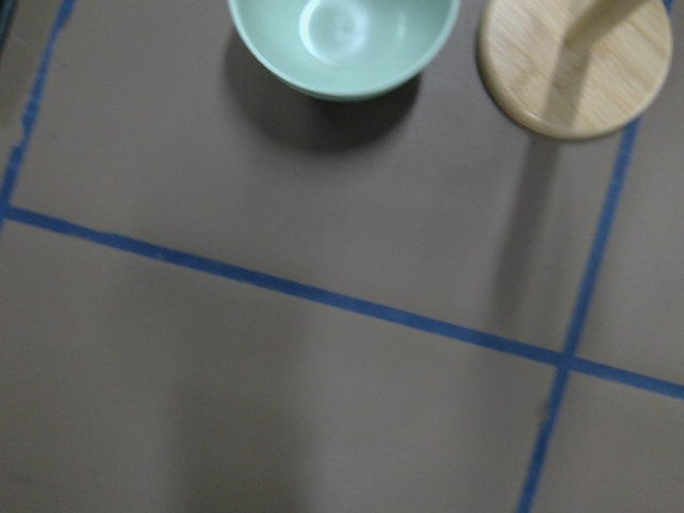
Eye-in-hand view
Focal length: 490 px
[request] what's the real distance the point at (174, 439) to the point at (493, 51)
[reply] About 34.0 cm.
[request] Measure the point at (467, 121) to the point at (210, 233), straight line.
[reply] Best guess: 19.3 cm.
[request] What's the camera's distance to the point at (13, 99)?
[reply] Approximately 33.3 cm.
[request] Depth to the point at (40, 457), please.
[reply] The point at (40, 457) sits about 32.8 cm away.
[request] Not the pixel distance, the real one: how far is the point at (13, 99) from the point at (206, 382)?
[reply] Looks like 23.2 cm.
